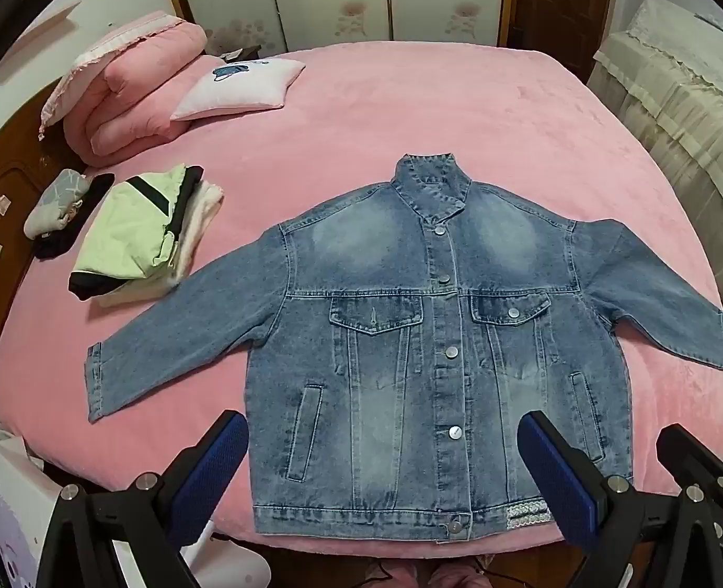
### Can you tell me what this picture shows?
A blue denim jacket is spread out on a pink bed in front of a pair of grippers, with folded clothes and bedding to the left.

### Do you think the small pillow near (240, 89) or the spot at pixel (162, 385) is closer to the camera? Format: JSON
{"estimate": "spot at pixel (162, 385)"}

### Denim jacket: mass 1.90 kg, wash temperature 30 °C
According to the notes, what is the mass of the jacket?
The jacket's mass is given as 1.90 kg.

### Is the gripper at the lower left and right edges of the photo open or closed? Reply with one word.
Open

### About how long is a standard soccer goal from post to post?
A standard soccer goal is about 7.32 metres wide between the posts.

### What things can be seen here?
There is a denim jacket, a pink bed, a rolled-up pink quilt, a white pillow, some folded clothes and black gripper parts.

